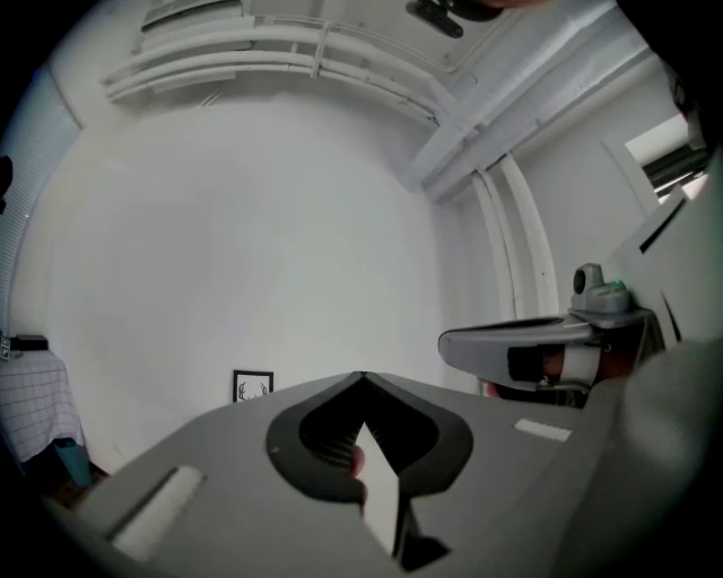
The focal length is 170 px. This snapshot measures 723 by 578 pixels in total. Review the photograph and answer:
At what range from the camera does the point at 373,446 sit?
1.565 feet

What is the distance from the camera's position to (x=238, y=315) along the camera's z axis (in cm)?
57.9

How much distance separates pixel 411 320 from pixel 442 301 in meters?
0.247

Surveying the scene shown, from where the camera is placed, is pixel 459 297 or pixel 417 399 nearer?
pixel 417 399

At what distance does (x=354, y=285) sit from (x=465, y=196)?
1.133 metres

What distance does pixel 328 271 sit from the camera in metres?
0.736

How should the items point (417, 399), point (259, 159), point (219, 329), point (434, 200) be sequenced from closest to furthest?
point (417, 399) → point (219, 329) → point (259, 159) → point (434, 200)

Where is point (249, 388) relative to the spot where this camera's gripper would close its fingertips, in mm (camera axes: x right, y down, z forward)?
(-427, 323, 405)

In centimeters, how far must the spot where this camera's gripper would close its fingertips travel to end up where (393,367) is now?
73.0

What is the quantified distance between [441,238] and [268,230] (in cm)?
99.8

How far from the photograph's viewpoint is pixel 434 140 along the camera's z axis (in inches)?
26.69

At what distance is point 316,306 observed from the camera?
0.692m

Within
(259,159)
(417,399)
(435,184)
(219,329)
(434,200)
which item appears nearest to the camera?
(417,399)

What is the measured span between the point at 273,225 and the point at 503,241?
3.614 ft

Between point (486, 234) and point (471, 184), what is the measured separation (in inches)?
14.21

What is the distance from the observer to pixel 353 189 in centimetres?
86.9

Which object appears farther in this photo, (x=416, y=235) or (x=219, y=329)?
(x=416, y=235)

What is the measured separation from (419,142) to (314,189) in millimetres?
1226

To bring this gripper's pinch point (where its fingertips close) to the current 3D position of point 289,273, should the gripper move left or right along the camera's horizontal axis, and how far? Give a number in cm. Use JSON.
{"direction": "left", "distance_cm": 30.6}

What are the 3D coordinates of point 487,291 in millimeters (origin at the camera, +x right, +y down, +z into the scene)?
(832, 22, 974)

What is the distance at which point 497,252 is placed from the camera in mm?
717

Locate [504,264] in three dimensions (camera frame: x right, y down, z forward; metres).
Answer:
(0.695, -0.116, 0.682)

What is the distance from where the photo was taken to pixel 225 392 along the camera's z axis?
0.494 m

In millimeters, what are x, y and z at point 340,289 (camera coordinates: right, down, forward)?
(-90, 5, 740)

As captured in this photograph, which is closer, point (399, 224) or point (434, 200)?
point (399, 224)

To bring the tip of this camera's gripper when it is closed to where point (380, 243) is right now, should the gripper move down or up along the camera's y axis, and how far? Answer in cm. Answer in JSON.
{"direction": "up", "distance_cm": 28.7}

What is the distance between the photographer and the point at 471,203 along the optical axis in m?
1.101
